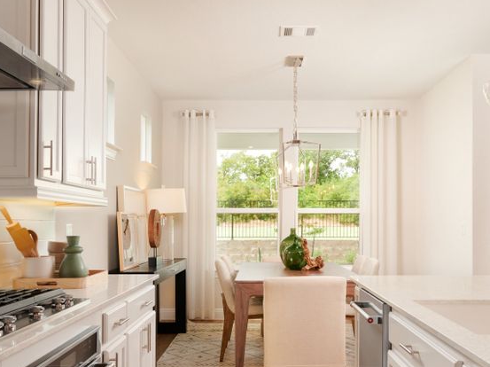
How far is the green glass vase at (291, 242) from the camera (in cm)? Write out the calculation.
Endpoints: (279, 250), (301, 239)
Physical span ≈ 21.6 cm
Span in the image = √((301 - 279)² + (250 - 239)²) = 25 px
Focal length ≈ 470 px
Depth = focal length × physical span / span in the image = 470 × 21.6 / 25 = 406.1 cm
